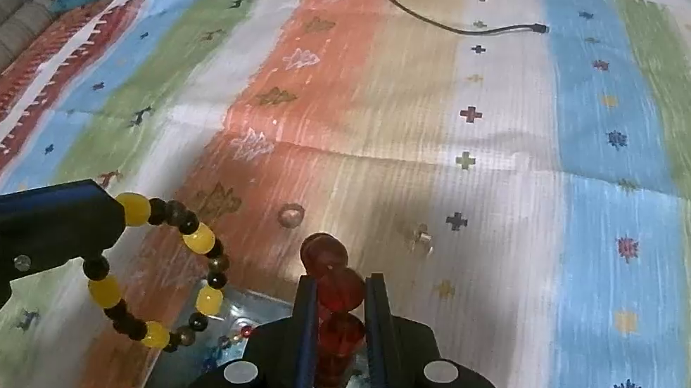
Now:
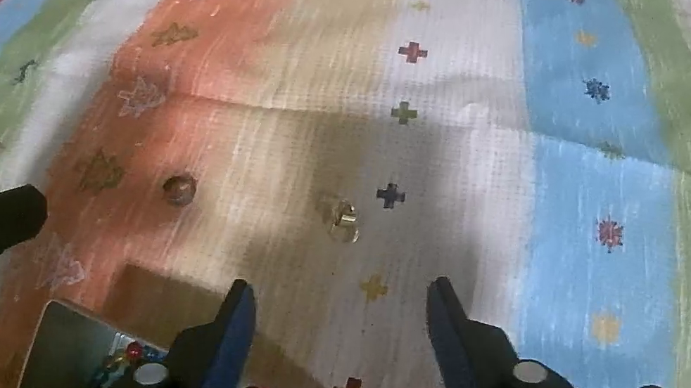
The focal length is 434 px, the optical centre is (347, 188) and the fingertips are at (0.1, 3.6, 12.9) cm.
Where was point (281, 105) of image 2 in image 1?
[370, 155]
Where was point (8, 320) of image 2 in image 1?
[131, 312]
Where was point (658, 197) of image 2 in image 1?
[668, 221]
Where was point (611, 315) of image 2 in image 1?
[630, 313]
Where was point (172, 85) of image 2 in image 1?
[278, 136]
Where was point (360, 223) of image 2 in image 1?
[433, 242]
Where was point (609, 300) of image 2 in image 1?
[628, 301]
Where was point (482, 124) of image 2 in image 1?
[525, 168]
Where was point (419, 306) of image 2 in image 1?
[478, 304]
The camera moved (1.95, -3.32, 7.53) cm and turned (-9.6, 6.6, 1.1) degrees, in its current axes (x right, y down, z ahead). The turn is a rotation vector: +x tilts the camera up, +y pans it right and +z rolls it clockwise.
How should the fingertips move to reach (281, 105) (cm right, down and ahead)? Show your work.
In image 1: (370, 155)
Lens distortion: small
Corrected for the turn = (370, 155) rotated by (9.6, -6.6, -1.1) degrees = (318, 80)
Shift in x = 318 - 281 = 37 px
Pixels from centre = 318 - 347 = -29 px
Depth = (focal length * move right - pixels from centre * move ahead) / shift = (434 * 1.95 - (-29) * 7.53) / 37 = (846.3 - (-218.37)) / 37 = 1064.67 / 37 = 28.8 cm
Right of the camera ~ -4.5 cm
Down from the camera ~ -5.6 cm
Offset = (right, down, depth) - fingertips = (-4.5, -5.6, 28.8) - (0.1, 3.6, 12.9) = (-4.6, -9.2, 15.9) cm
Would the fingertips close on that exact spot? no
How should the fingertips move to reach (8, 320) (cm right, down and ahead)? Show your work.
In image 1: (131, 312)
Lens distortion: too large to triangulate
Depth ~ 20.0 cm
Right of the camera ~ -21.3 cm
Down from the camera ~ 8.3 cm
Offset = (right, down, depth) - fingertips = (-21.3, 8.3, 20.0) - (0.1, 3.6, 12.9) = (-21.4, 4.7, 7.1) cm
Would the fingertips close on that exact spot? no
